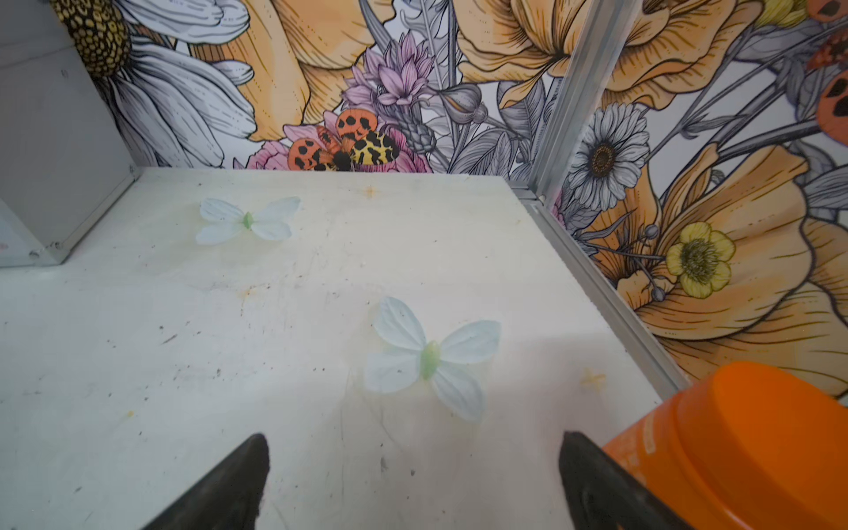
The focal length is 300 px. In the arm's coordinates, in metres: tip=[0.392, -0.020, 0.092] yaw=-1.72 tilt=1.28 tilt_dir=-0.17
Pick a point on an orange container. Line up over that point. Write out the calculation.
Orange container: at (743, 449)
Spot straight below the gripper: (398, 516)
Error right in the image ≈ 0.096 m
Error up in the image ≈ -0.003 m
Image right, in the arm's axes = (cos(yaw), sin(yaw)) = (cos(-1.72), sin(-1.72)) = (-0.149, -0.989)
Image up, in the arm's axes = (-sin(yaw), cos(yaw)) = (0.989, -0.149)
Move = error right × image right + error up × image up = 0.096 × (-0.149, -0.989) + (-0.003) × (0.989, -0.149) = (-0.017, -0.094) m
Target = tip + move = (0.392, -0.020) + (-0.017, -0.094) = (0.375, -0.114) m
Length of the move = √((-0.017)² + (-0.094)²) = 0.096 m
Lined up already (within 0.02 m)? 0.096 ≥ 0.02, so no
